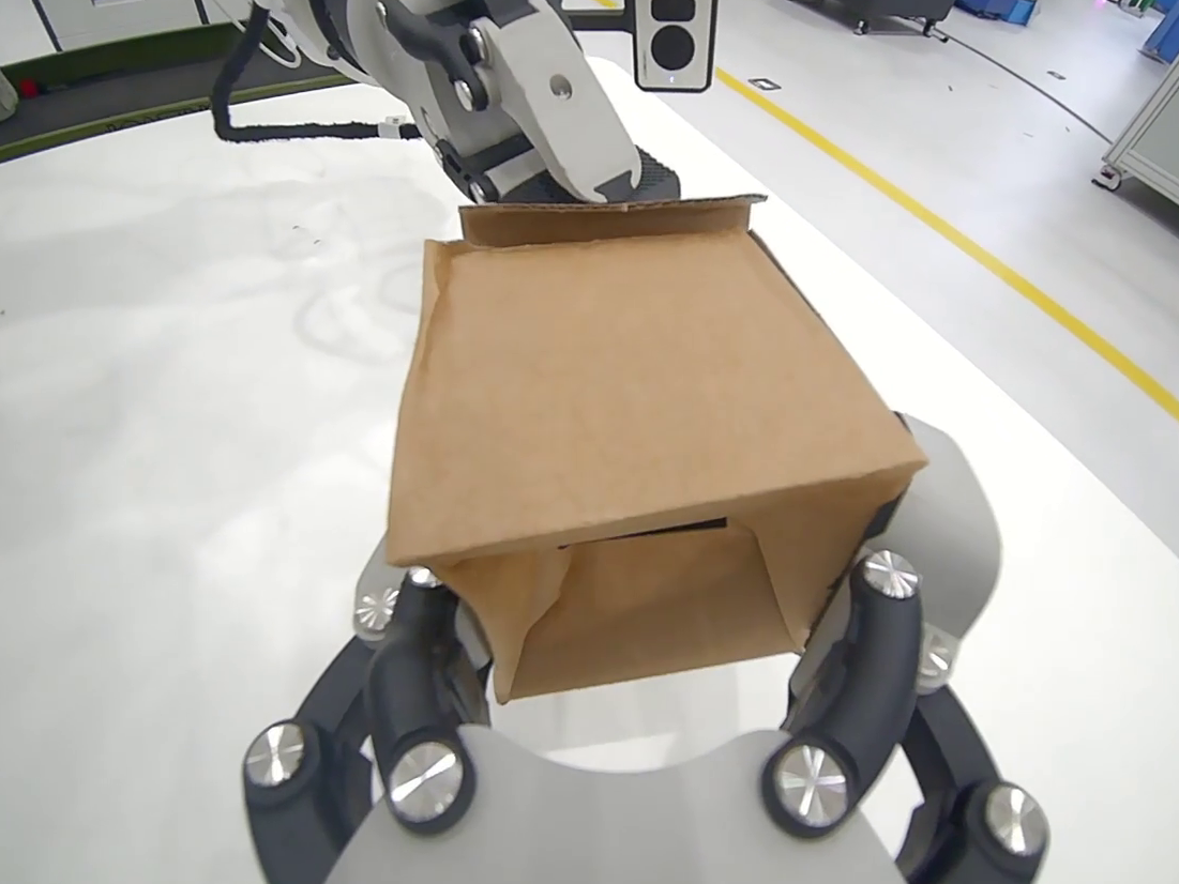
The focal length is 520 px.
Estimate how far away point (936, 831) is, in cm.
7.2
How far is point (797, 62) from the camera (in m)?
2.519
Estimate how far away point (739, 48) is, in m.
2.546
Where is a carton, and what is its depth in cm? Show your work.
Location: (625, 393)
Edges: (393, 458), (917, 439)
Apparent size = sqrt((917 - 393)^2 + (458 - 439)^2) = 524 px
True size ≈ 9.6 cm
Distance = focal length * true size / apparent size = 520 * 9.6 / 524 = 9.5 cm
